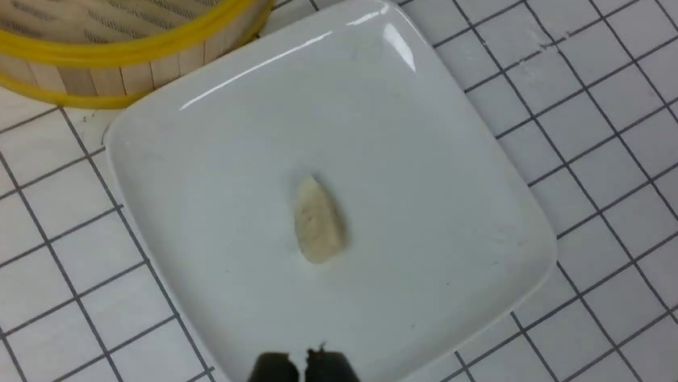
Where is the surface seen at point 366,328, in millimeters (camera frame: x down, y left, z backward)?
(86, -17, -456)

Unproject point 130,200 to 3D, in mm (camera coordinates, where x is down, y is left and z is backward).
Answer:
(6, 127, -438)

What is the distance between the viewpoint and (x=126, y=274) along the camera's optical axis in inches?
17.50

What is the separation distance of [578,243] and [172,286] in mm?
274

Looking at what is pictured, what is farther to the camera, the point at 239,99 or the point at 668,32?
the point at 668,32

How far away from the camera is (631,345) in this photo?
49.3cm

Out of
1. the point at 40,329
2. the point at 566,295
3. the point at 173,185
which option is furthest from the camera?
the point at 566,295

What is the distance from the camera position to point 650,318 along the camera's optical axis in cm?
50.2

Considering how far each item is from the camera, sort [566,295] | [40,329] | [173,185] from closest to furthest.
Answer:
[40,329], [173,185], [566,295]

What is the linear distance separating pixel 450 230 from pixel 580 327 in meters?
0.106

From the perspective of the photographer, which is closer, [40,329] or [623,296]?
[40,329]

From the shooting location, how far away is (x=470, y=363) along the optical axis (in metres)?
0.467

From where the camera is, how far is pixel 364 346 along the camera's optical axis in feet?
1.484

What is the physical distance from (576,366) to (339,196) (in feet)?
0.618

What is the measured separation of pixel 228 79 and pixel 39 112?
125 mm

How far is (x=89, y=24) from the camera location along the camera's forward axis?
1.495ft

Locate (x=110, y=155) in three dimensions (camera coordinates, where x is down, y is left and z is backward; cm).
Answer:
(-2.2, 13.9, -43.9)

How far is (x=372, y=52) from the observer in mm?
515

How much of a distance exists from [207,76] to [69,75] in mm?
88

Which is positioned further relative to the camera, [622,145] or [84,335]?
[622,145]

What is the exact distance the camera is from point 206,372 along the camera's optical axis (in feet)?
1.425

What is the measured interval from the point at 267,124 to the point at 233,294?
117mm

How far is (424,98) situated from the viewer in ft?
1.680
